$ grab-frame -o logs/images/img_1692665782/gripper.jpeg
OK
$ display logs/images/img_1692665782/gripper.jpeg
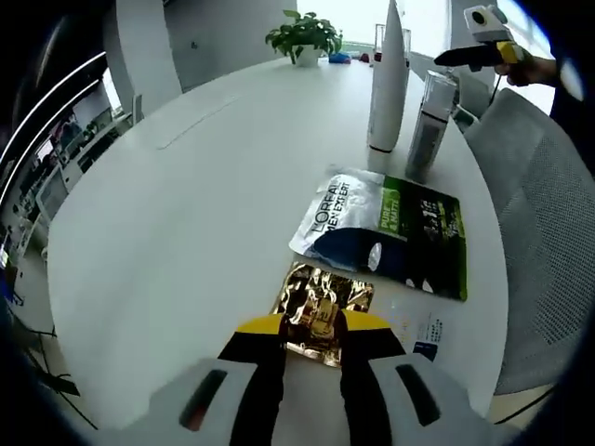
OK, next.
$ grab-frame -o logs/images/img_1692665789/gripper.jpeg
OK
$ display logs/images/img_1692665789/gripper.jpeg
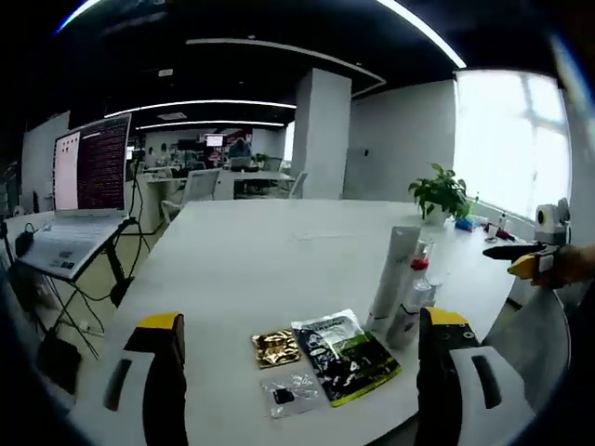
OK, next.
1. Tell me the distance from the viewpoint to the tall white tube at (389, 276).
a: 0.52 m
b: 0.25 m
b
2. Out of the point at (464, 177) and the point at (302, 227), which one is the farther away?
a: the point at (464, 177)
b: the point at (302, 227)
a
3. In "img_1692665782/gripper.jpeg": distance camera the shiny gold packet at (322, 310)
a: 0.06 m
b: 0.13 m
b
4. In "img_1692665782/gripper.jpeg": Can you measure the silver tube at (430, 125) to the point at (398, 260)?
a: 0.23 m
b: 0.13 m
b
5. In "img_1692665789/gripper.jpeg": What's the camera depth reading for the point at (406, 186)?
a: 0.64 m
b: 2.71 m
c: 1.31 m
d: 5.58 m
b
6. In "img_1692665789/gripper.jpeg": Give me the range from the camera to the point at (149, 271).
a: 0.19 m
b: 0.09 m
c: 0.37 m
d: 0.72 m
c
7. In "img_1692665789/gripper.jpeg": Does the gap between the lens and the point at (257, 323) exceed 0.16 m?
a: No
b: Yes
b
